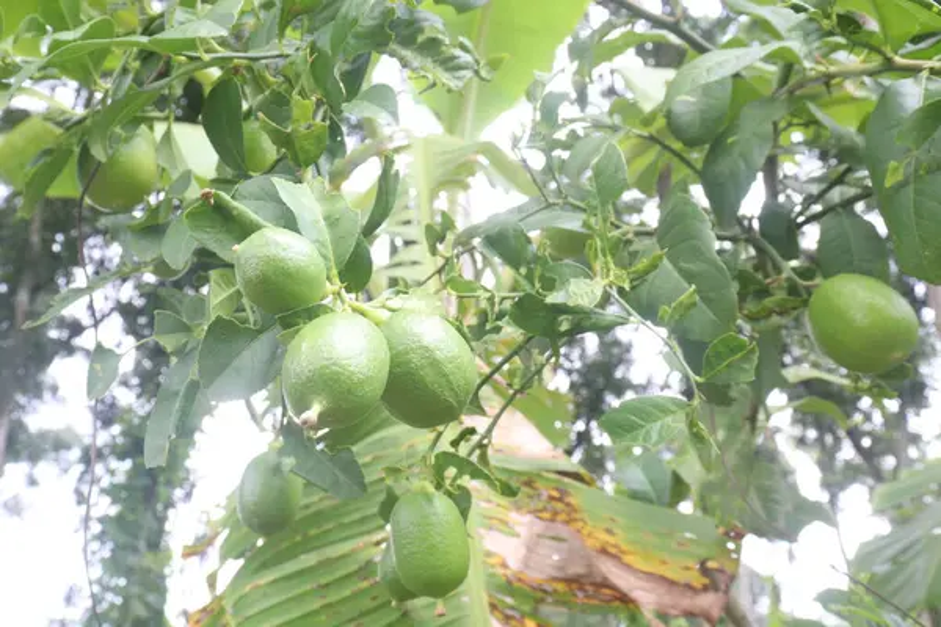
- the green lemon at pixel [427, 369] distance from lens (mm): 652
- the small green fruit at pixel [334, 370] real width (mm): 55
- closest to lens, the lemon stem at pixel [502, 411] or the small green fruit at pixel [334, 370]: small green fruit
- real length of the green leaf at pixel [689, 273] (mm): 97
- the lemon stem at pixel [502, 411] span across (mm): 5
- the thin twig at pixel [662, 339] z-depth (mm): 747
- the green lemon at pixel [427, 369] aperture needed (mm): 45
